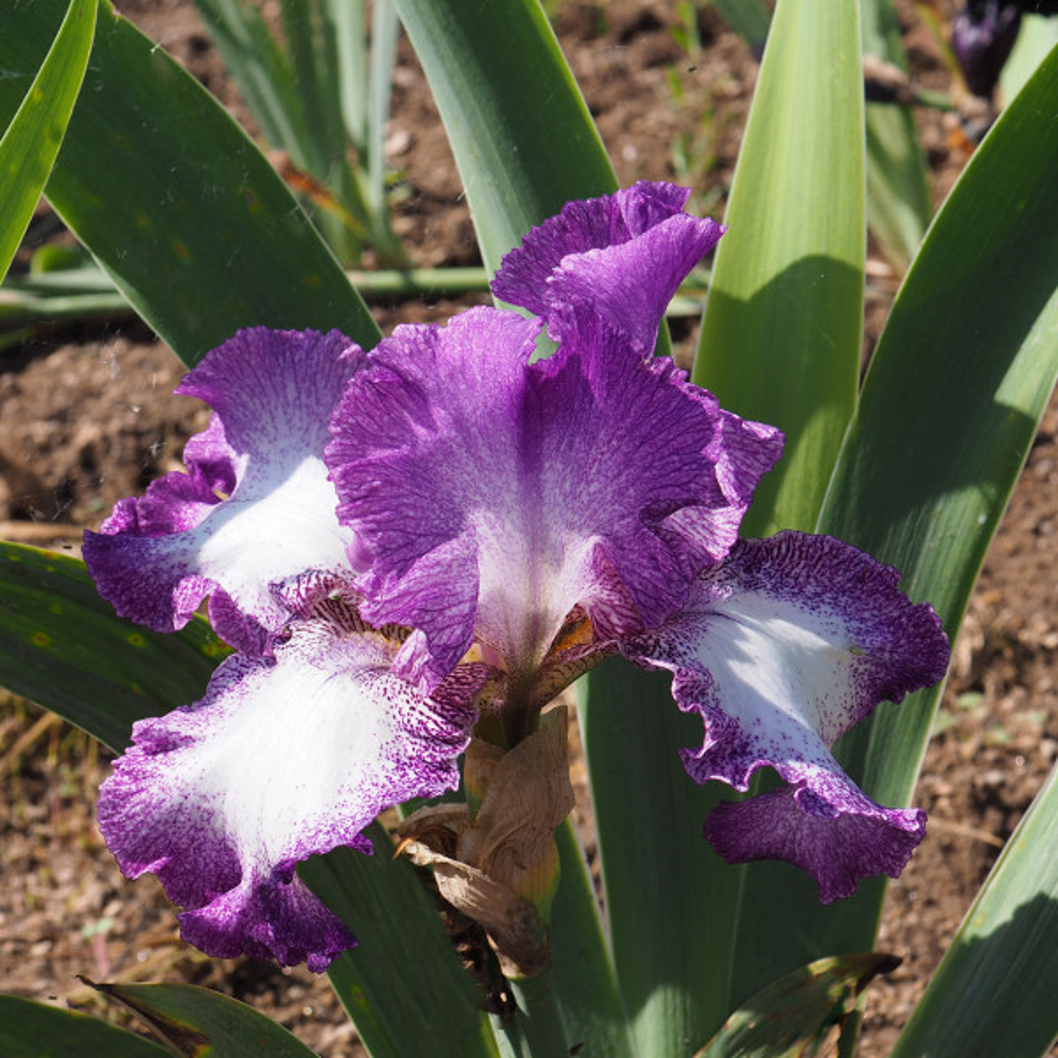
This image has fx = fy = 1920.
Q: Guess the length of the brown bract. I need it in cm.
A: 4.5 centimetres
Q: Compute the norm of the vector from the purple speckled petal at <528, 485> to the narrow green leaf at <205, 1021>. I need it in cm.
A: 12.4 centimetres
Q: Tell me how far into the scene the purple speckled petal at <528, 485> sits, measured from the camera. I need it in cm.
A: 31.1 centimetres
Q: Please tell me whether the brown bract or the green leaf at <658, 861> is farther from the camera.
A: the green leaf
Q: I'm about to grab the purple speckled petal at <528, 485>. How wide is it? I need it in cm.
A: 6.7 centimetres
